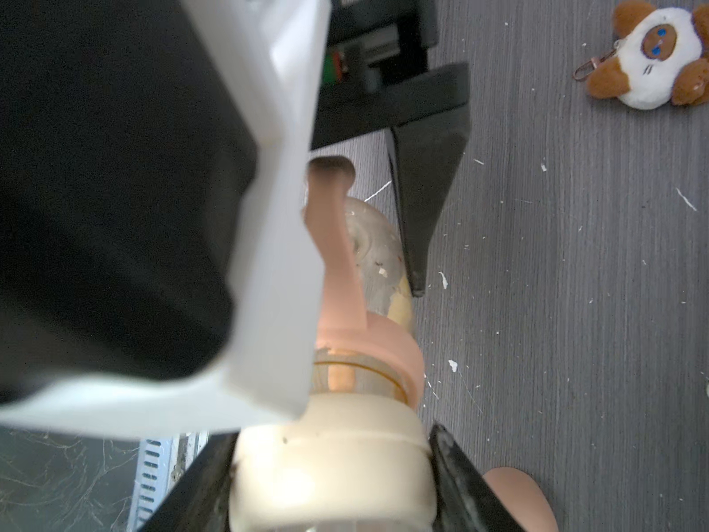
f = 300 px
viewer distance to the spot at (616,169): 0.280 m.
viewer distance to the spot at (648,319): 0.268 m.
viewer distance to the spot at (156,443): 0.311 m.
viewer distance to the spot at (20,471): 0.330 m.
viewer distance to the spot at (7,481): 0.331 m.
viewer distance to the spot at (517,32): 0.299 m.
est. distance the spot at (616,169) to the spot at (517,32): 0.153 m.
